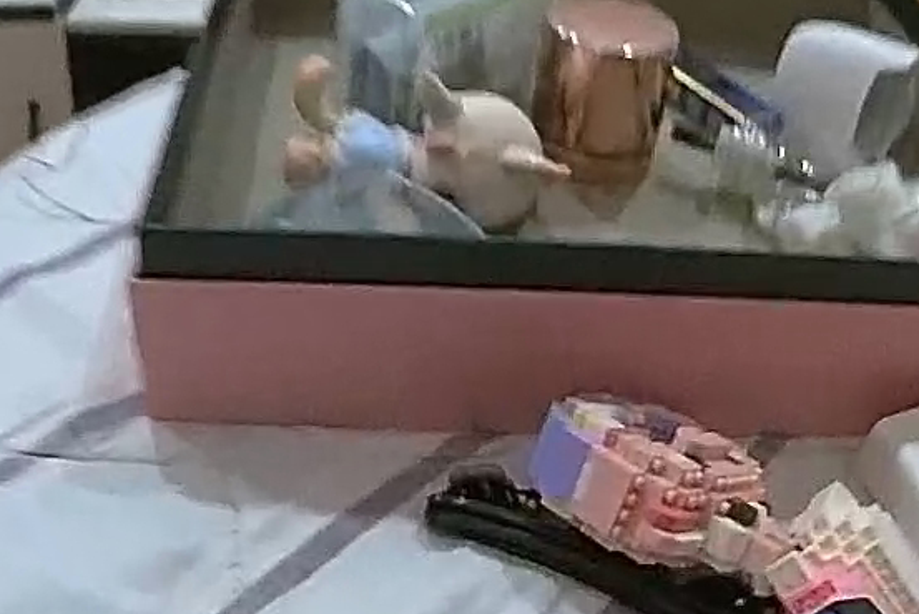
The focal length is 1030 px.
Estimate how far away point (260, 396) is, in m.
0.253
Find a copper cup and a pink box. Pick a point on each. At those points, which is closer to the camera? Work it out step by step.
Copper cup: pixel (602, 85), depth ≈ 31.8 cm
Pink box: pixel (261, 325), depth ≈ 23.8 cm
Comparison: 23.8 < 31.8
Closer: pink box
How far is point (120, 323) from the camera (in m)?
0.283
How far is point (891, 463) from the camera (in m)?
0.233
